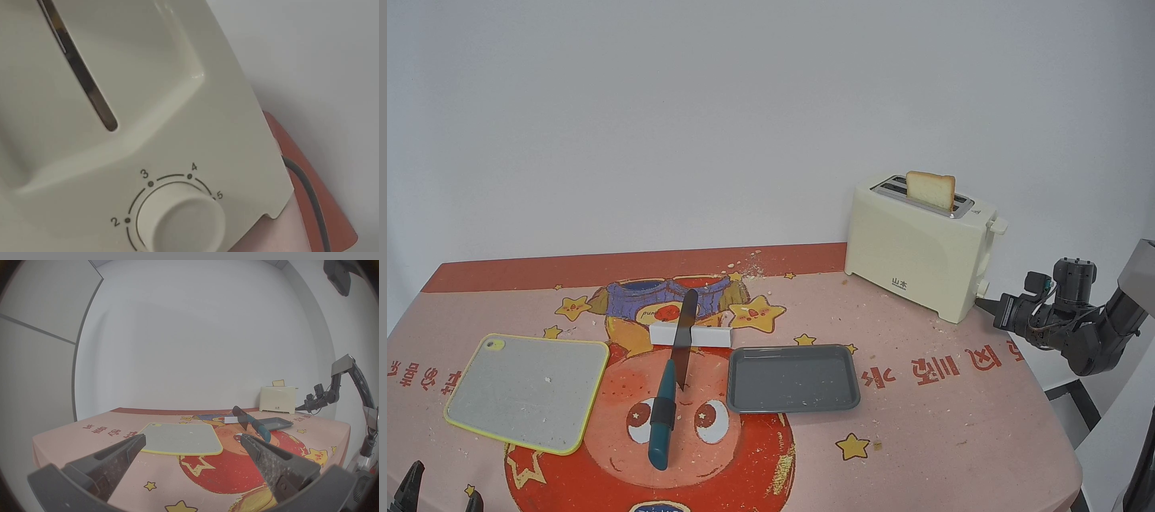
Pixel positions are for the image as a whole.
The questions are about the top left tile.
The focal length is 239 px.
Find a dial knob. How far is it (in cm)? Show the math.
Pixel: (181, 230)
Edges: (144, 250), (217, 201)
Size in pixels = √((217 − 144)² + (250 − 201)²) = 88 px
True size ≈ 2.9 cm
Distance = focal length × true size / size in pixels = 239 × 2.9 / 88 = 7.9 cm
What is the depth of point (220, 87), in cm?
9.9
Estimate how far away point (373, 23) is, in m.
0.209
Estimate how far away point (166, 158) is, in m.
0.087
